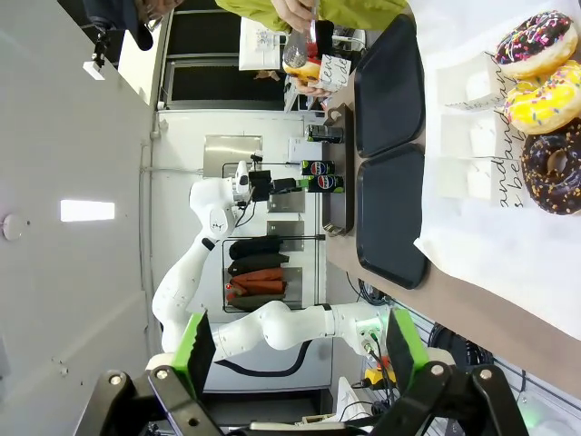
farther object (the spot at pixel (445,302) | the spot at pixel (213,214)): the spot at pixel (213,214)
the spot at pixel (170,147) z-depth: 2.9 metres
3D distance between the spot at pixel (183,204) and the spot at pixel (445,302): 2.8 metres
